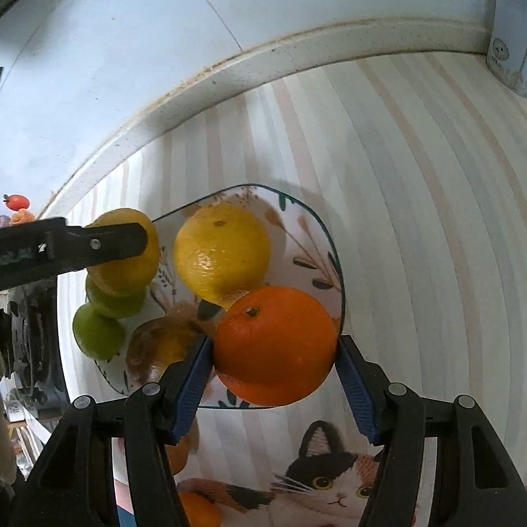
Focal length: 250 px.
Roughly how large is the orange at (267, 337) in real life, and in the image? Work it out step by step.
True size ≈ 5.3 cm
Edges: (241, 297), (307, 396)
Size in the image = √((307 − 241)² + (396 − 297)²) = 119 px
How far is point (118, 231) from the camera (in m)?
0.112
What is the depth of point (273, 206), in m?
0.168
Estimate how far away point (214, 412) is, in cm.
19.1
